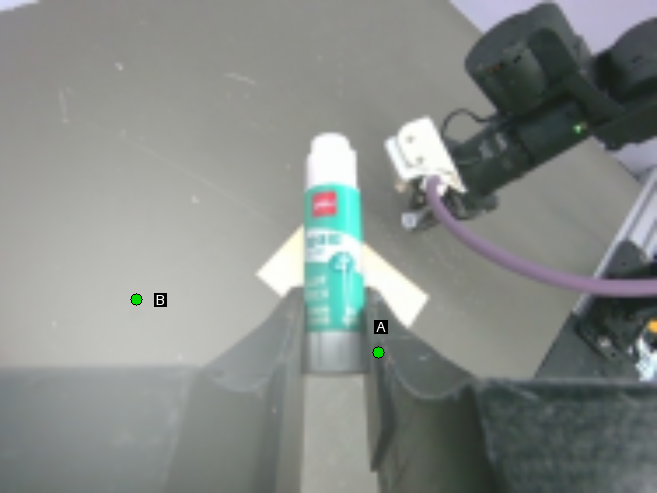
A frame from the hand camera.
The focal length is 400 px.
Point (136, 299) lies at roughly 36.5 cm from the camera.
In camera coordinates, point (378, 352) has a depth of 9.5 cm.
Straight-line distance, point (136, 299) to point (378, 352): 33.3 cm.
